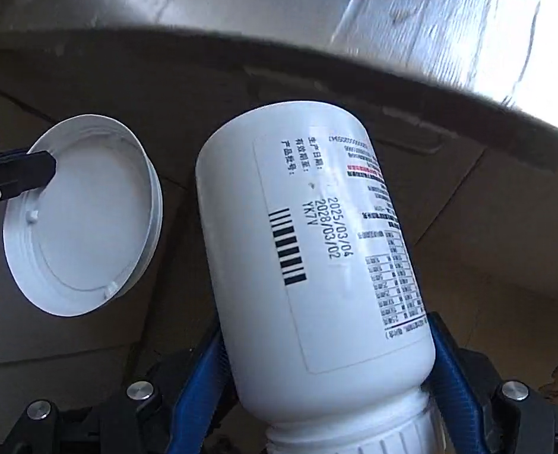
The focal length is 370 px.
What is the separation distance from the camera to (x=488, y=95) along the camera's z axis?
101 mm

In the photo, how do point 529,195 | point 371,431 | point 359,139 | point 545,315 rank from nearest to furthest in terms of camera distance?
1. point 371,431
2. point 359,139
3. point 529,195
4. point 545,315

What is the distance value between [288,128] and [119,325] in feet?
2.986

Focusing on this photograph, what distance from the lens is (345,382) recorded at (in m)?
0.072

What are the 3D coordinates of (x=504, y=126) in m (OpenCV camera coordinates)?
(0.079, -0.036, 0.108)

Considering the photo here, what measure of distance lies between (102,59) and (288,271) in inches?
9.19

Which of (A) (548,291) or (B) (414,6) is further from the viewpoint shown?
(A) (548,291)

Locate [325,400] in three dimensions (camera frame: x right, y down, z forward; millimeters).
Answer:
(9, 37, 72)

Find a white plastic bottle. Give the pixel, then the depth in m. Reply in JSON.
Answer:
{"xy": [320, 285], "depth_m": 0.079}

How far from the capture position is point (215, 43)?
5.58 inches

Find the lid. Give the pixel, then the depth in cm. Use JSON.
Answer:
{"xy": [84, 214], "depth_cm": 15.5}

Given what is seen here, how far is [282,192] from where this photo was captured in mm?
86

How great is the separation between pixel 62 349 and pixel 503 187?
839 mm

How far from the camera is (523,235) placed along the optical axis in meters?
0.330

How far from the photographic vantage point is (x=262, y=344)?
79 millimetres

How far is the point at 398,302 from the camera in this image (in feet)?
0.269

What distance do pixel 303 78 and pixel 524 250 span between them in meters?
0.408

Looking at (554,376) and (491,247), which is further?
(554,376)

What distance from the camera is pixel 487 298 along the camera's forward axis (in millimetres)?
771
